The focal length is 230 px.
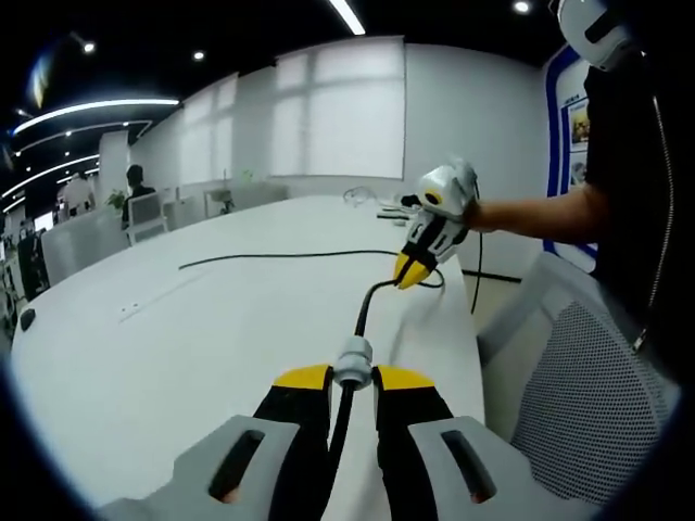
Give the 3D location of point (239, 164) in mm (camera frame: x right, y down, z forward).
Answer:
(-1631, -1444, 2848)

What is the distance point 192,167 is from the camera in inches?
123.94

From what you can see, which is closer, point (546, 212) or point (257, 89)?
point (546, 212)

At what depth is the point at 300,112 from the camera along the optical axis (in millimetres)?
2351

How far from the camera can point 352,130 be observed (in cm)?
227.7

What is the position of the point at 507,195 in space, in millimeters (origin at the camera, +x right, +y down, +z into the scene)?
(1653, -716, 1955)

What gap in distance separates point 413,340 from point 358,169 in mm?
2409

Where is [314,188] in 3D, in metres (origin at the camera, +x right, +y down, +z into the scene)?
(-0.447, -0.906, 2.648)

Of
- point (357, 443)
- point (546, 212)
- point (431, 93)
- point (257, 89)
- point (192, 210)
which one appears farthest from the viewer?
point (192, 210)

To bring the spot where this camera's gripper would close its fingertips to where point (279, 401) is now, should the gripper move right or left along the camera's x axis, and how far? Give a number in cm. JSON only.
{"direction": "left", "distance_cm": 3.1}

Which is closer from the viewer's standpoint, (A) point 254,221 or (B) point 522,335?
(B) point 522,335

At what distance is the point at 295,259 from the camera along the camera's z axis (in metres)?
0.58

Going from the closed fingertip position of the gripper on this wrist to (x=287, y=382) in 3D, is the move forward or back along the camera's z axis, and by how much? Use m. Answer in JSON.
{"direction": "back", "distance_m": 0.029}

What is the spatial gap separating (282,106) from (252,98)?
0.63 metres

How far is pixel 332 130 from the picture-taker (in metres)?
2.34

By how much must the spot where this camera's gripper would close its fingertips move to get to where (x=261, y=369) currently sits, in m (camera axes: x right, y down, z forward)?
(-0.114, 0.071, 0.129)

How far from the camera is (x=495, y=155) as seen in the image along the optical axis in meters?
1.86

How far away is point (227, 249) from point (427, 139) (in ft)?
7.28

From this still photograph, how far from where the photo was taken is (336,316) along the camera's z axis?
36.3 centimetres

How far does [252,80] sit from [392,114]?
85.61 inches

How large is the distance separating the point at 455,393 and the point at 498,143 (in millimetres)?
2540

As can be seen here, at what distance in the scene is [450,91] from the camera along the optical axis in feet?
5.78

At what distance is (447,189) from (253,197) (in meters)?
1.60

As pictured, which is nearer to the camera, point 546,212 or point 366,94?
point 546,212

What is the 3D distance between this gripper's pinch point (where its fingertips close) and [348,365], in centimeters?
0.7

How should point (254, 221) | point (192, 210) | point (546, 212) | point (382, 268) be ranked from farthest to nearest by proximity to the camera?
1. point (192, 210)
2. point (254, 221)
3. point (382, 268)
4. point (546, 212)

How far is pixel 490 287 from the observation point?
2162 mm
